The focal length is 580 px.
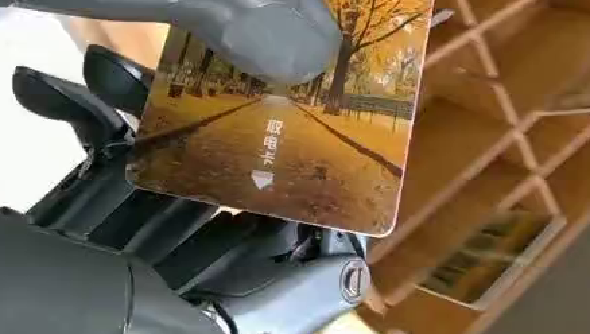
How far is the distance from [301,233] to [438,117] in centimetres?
18.2

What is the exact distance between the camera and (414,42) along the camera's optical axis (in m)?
0.12

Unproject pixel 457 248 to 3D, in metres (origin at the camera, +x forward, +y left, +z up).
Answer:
(0.260, -0.073, -0.036)

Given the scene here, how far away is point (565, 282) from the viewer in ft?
1.46

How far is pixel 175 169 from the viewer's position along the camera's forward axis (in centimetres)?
12.2

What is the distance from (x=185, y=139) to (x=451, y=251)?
17.1 cm

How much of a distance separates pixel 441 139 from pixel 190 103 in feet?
0.61

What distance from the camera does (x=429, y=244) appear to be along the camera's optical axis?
0.26 meters

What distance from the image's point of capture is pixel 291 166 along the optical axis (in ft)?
0.39

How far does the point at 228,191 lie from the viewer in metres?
0.12

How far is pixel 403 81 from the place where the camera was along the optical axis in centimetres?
12.0

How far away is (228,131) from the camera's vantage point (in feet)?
0.40

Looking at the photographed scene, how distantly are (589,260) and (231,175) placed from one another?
0.41 meters

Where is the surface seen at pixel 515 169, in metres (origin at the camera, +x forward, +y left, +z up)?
(0.282, -0.108, -0.001)

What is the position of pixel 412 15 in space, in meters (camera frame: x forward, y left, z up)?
(0.120, -0.025, 0.032)

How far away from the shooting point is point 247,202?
121mm
